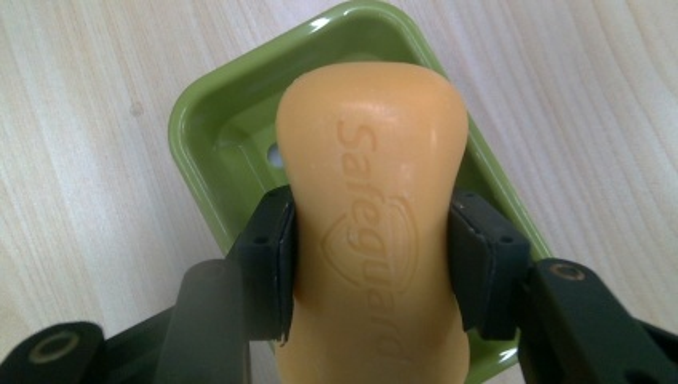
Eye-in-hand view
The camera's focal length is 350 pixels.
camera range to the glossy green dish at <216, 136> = 0.129 m.
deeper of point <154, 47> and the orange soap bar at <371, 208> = Point <154, 47>.
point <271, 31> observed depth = 0.153 m.
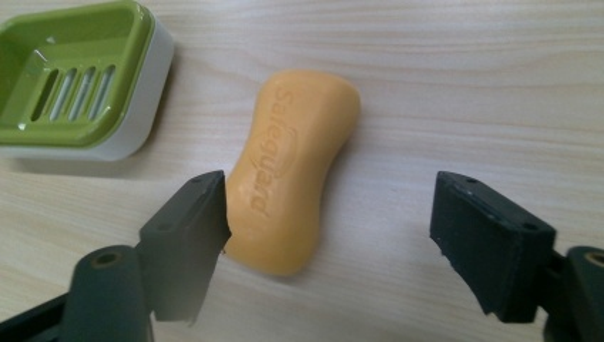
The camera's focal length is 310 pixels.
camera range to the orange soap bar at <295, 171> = 0.126 m.
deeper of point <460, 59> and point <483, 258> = Point <460, 59>.
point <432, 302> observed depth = 0.125 m.
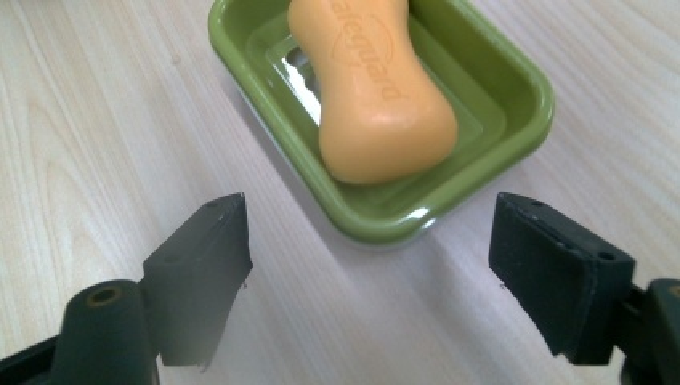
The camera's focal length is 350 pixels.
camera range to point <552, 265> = 0.075 m.
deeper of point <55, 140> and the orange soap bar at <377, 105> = Point <55, 140>.
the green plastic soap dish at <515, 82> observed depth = 0.131 m.
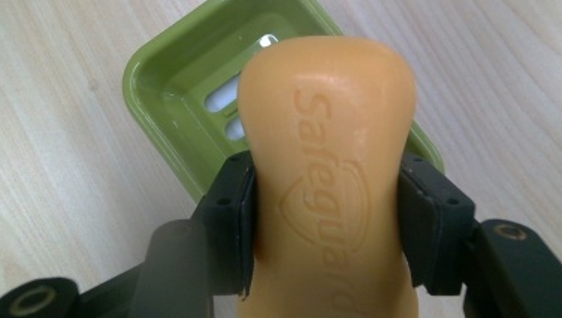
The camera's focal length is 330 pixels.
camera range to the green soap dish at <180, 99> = 0.160 m.
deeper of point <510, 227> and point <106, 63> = Point <106, 63>.
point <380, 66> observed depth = 0.075 m.
